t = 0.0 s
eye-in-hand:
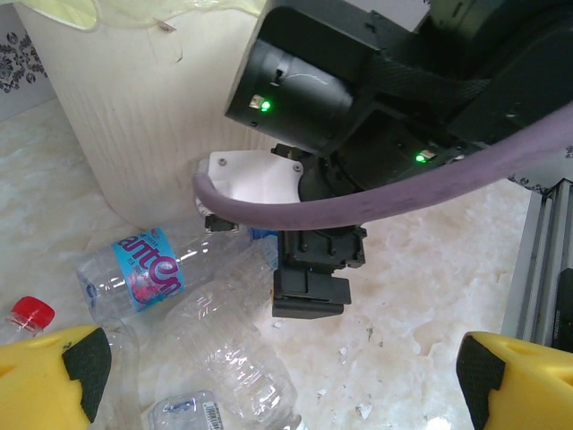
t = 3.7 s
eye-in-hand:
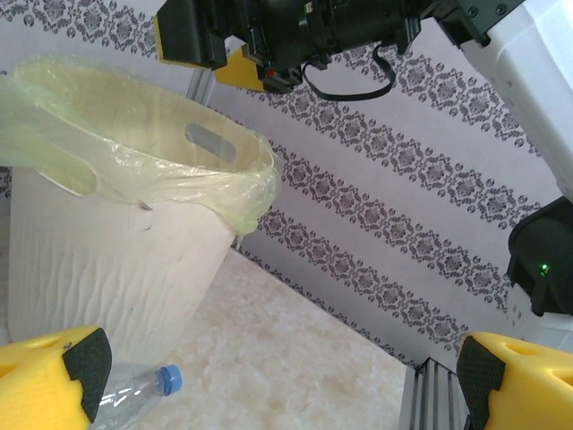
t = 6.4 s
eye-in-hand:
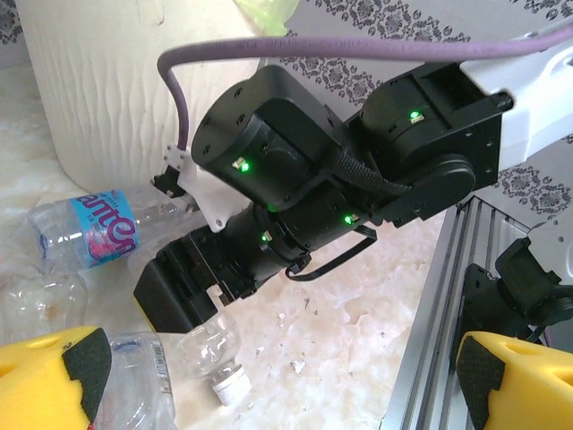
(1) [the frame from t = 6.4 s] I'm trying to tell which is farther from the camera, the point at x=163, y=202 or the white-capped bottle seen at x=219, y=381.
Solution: point at x=163, y=202
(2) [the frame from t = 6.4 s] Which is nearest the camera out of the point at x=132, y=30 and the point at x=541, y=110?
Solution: point at x=541, y=110
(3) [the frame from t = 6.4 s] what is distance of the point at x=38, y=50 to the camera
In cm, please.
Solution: 31.6
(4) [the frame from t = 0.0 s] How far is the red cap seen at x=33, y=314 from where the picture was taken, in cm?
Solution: 30.1
